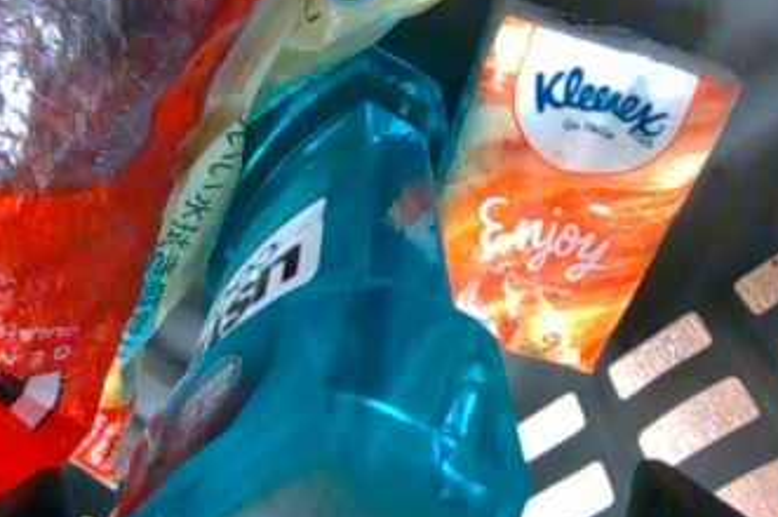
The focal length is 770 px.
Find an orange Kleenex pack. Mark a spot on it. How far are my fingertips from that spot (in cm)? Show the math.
Where the fingertips would meet: at (349, 507), depth: about 9.5 cm
Orange Kleenex pack: at (598, 109), depth: about 15.1 cm
Forward = object depth - fingertip depth = 15.1 - 9.5 = 5.6 cm
Right of the fingertips: about 4.9 cm
Down from the fingertips: about -5.9 cm
Straight-line distance = sqrt(forward^2 + right^2 + down^2) = sqrt(5.6^2 + 4.9^2 + (-5.9)^2) = 9.5 cm
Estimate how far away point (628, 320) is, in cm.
19.3
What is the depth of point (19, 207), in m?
0.11
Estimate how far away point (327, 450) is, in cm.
6.5
